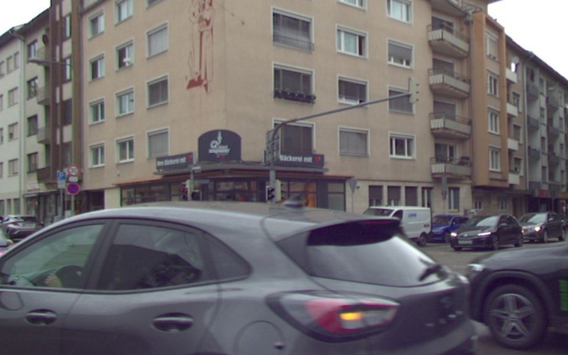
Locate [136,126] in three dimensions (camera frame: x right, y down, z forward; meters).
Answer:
(-8.45, -2.87, 36.32)

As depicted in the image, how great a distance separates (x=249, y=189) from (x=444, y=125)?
58.8 feet

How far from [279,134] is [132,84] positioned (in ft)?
34.4

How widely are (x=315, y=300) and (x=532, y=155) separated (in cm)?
5905

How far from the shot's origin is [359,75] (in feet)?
118

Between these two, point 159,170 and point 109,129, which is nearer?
point 159,170

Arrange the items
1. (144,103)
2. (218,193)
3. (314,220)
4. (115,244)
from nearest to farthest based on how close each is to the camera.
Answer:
(218,193) → (314,220) → (144,103) → (115,244)

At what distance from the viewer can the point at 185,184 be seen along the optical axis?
31.8m

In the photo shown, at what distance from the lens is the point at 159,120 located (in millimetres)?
34277

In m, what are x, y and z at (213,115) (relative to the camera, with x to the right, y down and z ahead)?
(-3.38, -2.88, 30.20)

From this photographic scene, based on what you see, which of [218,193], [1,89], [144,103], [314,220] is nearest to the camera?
[218,193]

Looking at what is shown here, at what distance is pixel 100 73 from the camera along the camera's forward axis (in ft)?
132

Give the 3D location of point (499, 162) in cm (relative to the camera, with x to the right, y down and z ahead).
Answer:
(1622, -108, 4585)

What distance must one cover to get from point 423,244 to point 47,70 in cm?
3034

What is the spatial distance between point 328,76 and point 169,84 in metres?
8.58

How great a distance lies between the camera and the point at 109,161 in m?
38.9

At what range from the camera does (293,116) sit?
107 feet

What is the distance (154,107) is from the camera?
115ft

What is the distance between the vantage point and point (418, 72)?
39.5 m

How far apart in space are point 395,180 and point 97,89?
66.5 feet

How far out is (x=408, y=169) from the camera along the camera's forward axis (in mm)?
38506

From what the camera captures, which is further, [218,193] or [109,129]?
[109,129]

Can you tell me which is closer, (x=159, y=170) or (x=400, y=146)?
(x=159, y=170)
